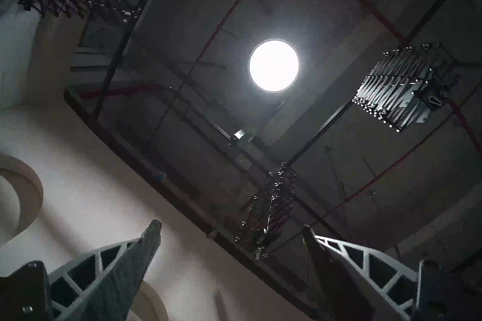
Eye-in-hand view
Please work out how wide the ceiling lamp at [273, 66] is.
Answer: About 43.1 cm across.
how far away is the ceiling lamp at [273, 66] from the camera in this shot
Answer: The depth is 170.8 cm.
